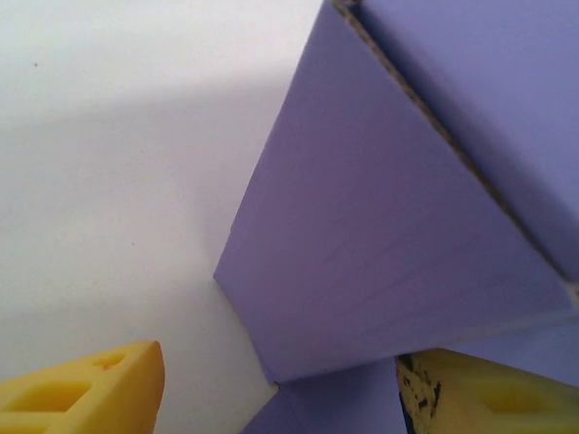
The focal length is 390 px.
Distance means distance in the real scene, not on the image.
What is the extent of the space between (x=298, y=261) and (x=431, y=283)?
0.03 meters

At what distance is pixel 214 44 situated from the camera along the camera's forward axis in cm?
17.6

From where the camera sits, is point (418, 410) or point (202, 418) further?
point (202, 418)

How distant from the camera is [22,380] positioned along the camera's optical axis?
0.07 meters

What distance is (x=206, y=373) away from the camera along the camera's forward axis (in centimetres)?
11.6

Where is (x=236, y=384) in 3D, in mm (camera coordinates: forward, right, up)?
(117, -16, -52)

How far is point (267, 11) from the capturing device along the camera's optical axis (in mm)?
197

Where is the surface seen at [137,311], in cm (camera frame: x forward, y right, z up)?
(11.8, -4.7, -2.9)

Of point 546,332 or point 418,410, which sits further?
point 546,332

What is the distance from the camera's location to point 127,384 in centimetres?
7.4

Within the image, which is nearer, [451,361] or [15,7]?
[451,361]

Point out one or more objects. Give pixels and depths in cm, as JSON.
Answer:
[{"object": "raised purple panel", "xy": [378, 237], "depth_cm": 5.4}]

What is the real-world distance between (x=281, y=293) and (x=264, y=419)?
52 mm

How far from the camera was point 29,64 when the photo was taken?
14.3cm

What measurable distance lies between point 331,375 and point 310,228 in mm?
78

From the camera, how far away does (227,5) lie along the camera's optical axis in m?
0.19

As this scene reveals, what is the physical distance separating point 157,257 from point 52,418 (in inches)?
2.78

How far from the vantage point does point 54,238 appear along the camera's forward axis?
0.391ft
